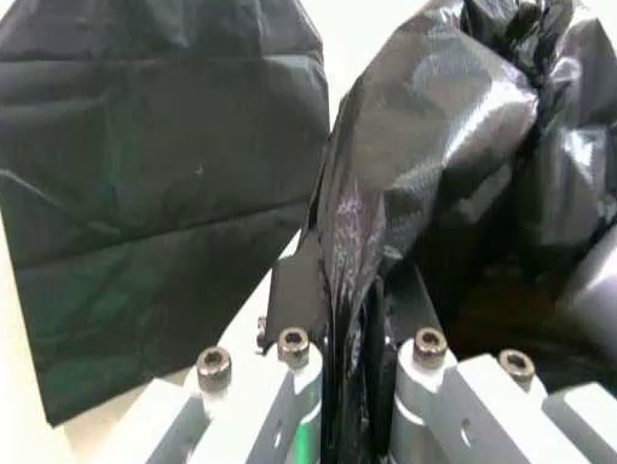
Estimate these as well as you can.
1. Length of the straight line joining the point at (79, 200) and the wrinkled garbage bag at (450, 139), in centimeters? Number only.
32.1
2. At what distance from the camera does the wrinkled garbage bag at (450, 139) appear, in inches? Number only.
4.2
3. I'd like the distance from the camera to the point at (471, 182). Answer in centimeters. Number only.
11.0
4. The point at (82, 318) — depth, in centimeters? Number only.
34.9
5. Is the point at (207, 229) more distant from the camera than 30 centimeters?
Yes
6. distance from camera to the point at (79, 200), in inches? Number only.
13.0
